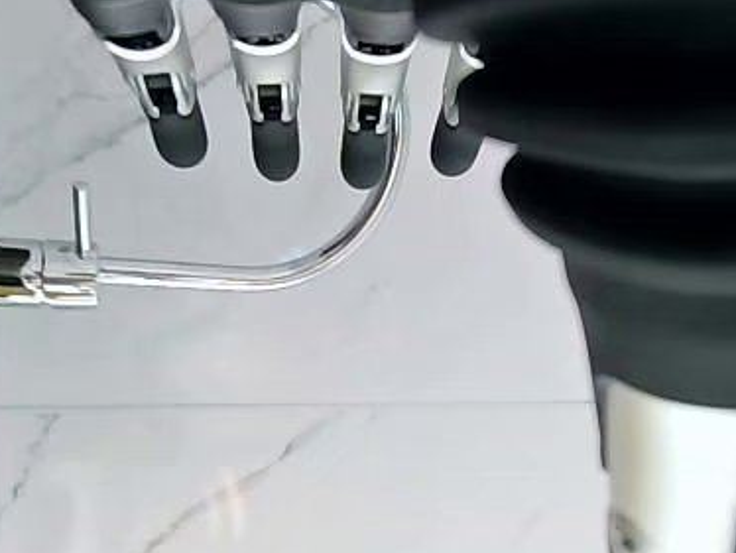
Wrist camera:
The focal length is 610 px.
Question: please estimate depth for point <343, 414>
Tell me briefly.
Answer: I'd say 0.602 m.

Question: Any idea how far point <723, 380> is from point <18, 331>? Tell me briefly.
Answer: It's about 0.535 m.

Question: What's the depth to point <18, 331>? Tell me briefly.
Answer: Depth: 0.500 m.

